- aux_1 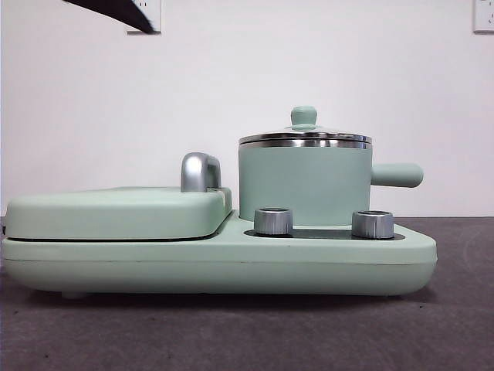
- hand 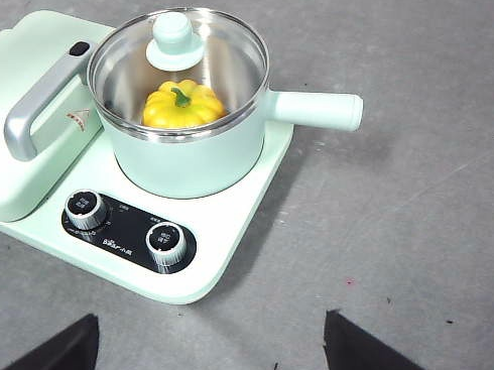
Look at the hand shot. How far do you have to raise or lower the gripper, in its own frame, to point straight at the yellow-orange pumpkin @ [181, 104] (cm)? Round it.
up 2 cm
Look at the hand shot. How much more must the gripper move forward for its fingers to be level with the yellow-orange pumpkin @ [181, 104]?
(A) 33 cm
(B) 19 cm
(A) 33 cm
